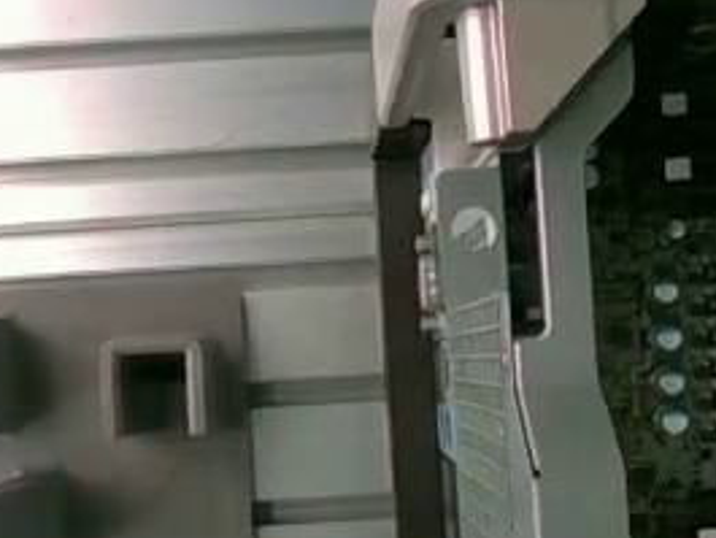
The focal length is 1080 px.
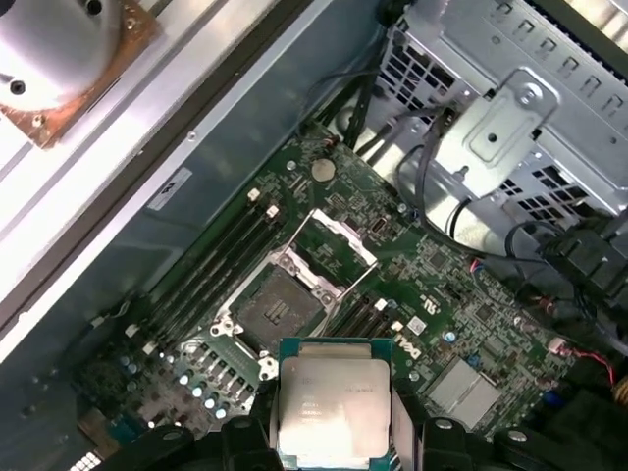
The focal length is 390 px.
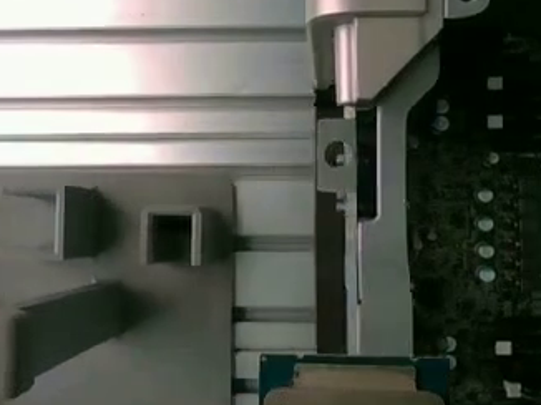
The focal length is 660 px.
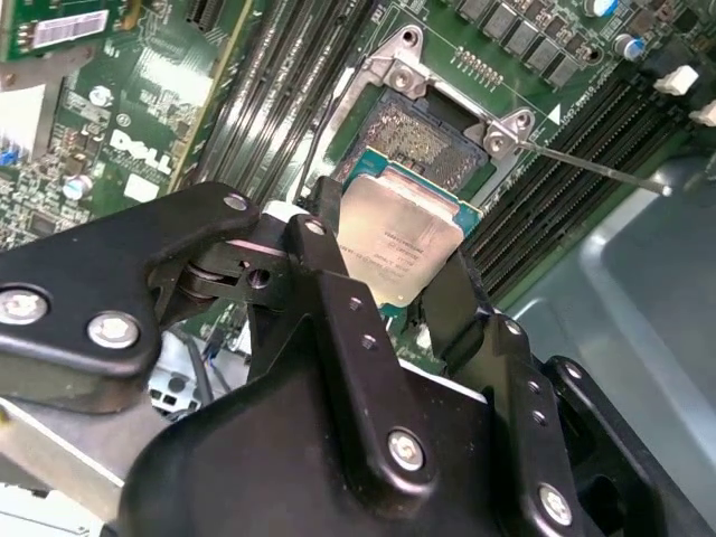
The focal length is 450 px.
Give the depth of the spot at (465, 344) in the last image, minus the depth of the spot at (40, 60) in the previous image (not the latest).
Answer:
-10.3 inches.
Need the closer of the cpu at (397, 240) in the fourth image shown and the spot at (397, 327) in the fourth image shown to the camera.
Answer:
The cpu at (397, 240) in the fourth image shown.
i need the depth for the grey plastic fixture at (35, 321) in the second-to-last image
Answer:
10.1 inches.
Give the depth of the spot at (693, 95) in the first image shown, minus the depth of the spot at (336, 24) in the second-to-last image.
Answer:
5.5 inches.
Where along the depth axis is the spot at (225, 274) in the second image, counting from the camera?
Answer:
12.9 inches.
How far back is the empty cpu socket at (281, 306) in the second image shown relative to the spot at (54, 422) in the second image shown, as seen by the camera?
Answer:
2.8 inches.
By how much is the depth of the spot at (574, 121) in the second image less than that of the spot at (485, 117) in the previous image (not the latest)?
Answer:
3.5 inches.
